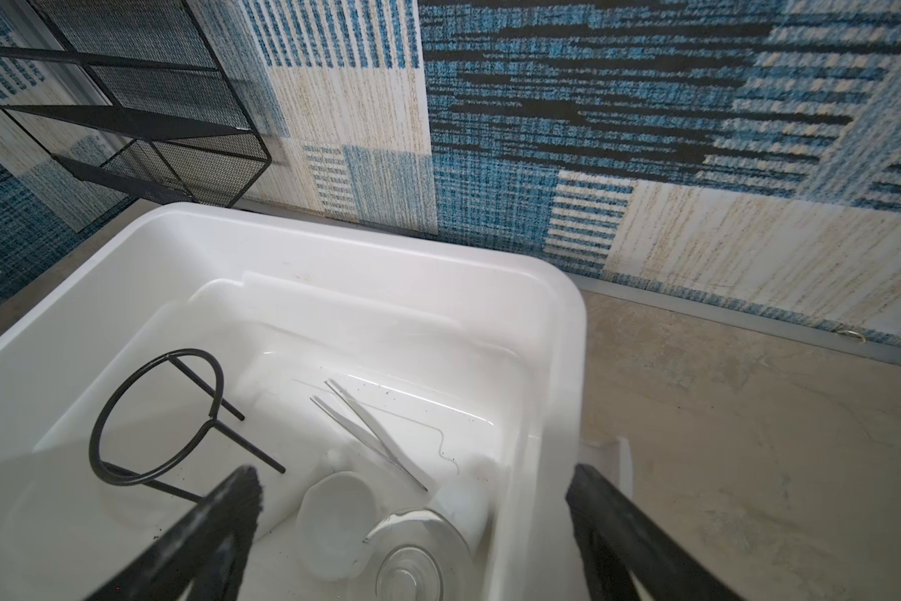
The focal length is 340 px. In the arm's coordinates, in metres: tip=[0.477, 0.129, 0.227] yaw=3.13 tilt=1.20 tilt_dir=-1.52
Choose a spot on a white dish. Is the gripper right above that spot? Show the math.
White dish: pixel (336, 520)
Where the gripper would land: (447, 559)
Offset right in the picture ~ -0.083 m
Offset up in the picture ~ 0.027 m
Picture right, in the arm's axes = (cos(yaw), sin(yaw)) = (cos(3.13), sin(3.13)) = (-1.000, 0.012)
Picture up, in the arm's axes = (-sin(yaw), cos(yaw)) = (-0.012, -1.000)
Move = offset right * picture right + offset up * picture up = -0.083 * (-1.000, 0.012) + 0.027 * (-0.012, -1.000) = (0.083, -0.028) m
Goal = tip + move = (0.477, 0.129) + (0.083, -0.028) = (0.560, 0.101) m
Length of the move = sqrt(0.083**2 + (-0.028)**2) = 0.088 m
Lined up (within 0.02 m)? 0.088 >= 0.02, so no
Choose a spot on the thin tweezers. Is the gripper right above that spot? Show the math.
Thin tweezers: pixel (372, 437)
Where the gripper would land: (447, 559)
Offset right in the picture ~ -0.065 m
Offset up in the picture ~ 0.091 m
Picture right, in the arm's axes = (cos(yaw), sin(yaw)) = (cos(3.13), sin(3.13)) = (-1.000, 0.012)
Picture up, in the arm's axes = (-sin(yaw), cos(yaw)) = (-0.012, -1.000)
Move = offset right * picture right + offset up * picture up = -0.065 * (-1.000, 0.012) + 0.091 * (-0.012, -1.000) = (0.064, -0.092) m
Goal = tip + move = (0.477, 0.129) + (0.064, -0.092) = (0.541, 0.037) m
Length of the move = sqrt(0.064**2 + (-0.092)**2) = 0.112 m
Lined up (within 0.02 m)? 0.112 >= 0.02, so no
